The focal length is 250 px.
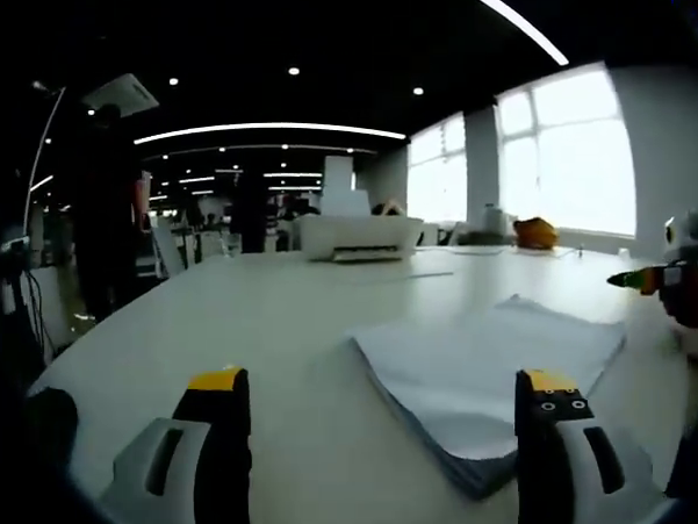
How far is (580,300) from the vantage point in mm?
304

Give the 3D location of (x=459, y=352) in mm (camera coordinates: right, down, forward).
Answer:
(108, 92, 215)

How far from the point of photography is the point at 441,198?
3.729 metres

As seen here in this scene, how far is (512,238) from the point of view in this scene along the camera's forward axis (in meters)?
1.988

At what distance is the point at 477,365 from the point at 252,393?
196mm

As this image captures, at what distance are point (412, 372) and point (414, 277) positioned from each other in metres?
0.390

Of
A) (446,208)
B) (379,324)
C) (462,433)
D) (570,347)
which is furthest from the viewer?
(446,208)

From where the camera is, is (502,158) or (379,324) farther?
(502,158)

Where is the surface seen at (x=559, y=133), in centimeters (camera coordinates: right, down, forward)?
(216.4, -138.7, 158.5)

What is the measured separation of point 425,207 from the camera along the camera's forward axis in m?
4.171

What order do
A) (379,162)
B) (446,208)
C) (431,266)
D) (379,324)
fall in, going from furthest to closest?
(379,162), (446,208), (431,266), (379,324)

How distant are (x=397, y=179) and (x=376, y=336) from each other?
5208 mm

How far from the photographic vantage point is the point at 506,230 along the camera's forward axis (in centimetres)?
205.4

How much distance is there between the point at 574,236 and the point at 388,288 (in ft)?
8.012

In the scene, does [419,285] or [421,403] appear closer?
[421,403]

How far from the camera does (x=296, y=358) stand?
8.68 inches

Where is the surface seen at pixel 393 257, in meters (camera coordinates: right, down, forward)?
(0.144, -0.015, 0.794)

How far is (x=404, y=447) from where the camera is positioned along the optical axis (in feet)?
0.365

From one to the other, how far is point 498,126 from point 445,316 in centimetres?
324.3

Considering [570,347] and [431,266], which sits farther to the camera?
[431,266]

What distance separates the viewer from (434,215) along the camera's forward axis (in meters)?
3.942

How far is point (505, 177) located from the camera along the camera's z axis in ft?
8.031

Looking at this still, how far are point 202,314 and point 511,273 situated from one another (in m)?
0.717
